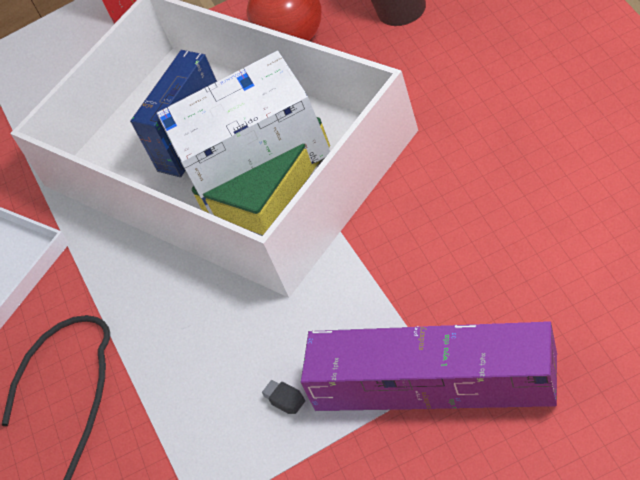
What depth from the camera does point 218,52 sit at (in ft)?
3.981

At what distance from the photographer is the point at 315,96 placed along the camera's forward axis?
1167mm

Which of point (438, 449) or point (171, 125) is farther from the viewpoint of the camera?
point (171, 125)

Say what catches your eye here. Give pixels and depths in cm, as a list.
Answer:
- box [242,123]: 105.3 cm

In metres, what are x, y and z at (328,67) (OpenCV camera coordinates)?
(0.008, -0.153, 1.114)

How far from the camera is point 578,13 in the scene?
1.155 meters

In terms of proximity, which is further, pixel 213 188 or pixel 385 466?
pixel 213 188

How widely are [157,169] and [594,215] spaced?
0.401 metres

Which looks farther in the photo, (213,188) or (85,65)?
(85,65)

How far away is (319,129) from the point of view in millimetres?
1081

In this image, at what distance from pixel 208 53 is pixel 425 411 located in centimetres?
46.3

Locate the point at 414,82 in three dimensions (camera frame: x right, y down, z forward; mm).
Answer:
(87, -145, 1154)

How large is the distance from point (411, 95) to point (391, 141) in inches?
3.14

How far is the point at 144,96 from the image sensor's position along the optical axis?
4.037ft

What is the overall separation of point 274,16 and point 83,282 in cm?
30.5

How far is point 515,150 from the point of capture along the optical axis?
107.3cm

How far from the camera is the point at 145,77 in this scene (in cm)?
124.6

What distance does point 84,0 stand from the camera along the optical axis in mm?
1355
